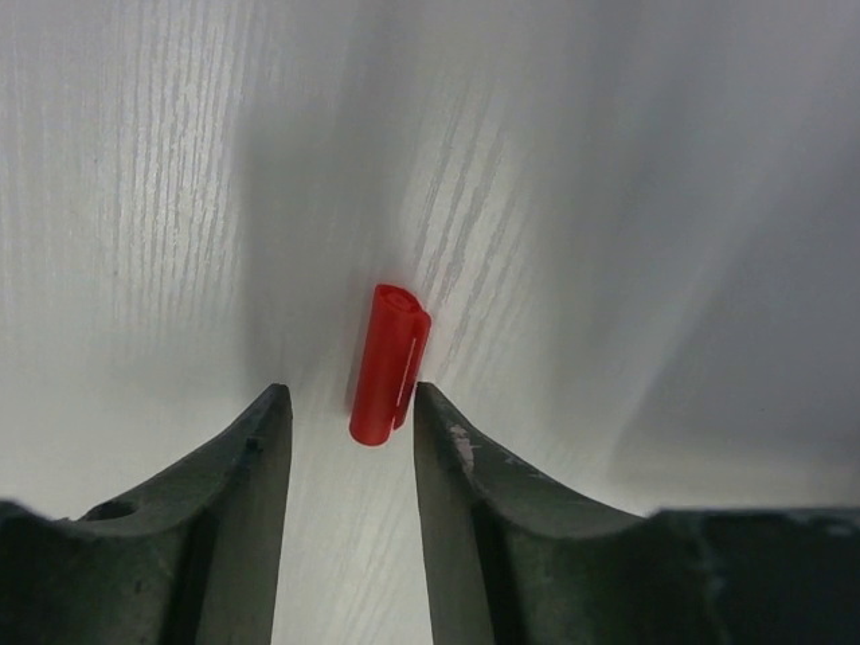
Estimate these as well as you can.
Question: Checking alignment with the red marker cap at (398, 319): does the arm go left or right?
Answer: Right

